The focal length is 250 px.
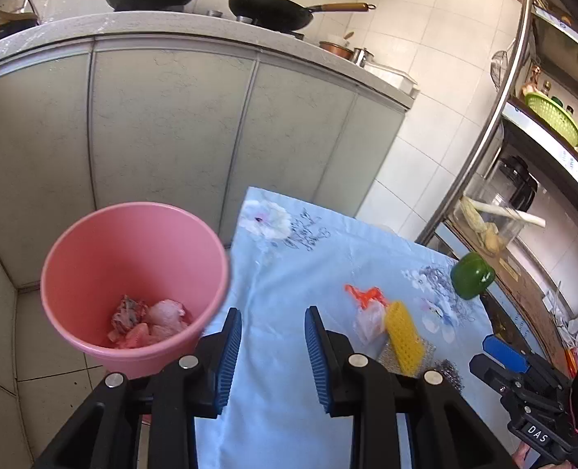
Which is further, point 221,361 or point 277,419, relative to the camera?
point 277,419

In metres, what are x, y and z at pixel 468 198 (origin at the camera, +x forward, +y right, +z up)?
(0.589, 0.520, 0.112)

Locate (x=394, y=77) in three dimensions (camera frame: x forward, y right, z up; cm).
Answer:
(82.2, 44.0, 65.2)

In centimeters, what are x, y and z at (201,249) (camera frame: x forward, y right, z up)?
(31.0, -11.2, -1.8)

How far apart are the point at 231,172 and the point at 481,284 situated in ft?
2.288

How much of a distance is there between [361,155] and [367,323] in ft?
2.958

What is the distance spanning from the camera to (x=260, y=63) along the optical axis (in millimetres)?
531

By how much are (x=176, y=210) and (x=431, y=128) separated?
3.475 feet

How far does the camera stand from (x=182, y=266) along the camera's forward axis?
35.4 cm

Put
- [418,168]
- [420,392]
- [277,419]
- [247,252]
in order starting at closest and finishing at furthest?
[420,392] → [277,419] → [247,252] → [418,168]

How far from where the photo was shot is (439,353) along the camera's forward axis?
283mm

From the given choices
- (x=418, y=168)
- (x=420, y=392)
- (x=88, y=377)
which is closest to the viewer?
(x=420, y=392)

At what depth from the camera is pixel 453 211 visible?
615 mm

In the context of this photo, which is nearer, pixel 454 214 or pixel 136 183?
pixel 136 183

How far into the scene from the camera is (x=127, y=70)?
365 millimetres

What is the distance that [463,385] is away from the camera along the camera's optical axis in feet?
0.811

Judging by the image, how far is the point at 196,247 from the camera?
0.315 metres

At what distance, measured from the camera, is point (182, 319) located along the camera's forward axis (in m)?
0.385

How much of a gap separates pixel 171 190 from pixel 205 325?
1.769 feet

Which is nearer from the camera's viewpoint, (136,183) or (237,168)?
(136,183)

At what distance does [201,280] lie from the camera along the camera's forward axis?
1.095 ft

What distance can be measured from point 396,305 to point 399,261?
0.574 feet

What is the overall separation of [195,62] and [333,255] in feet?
1.673
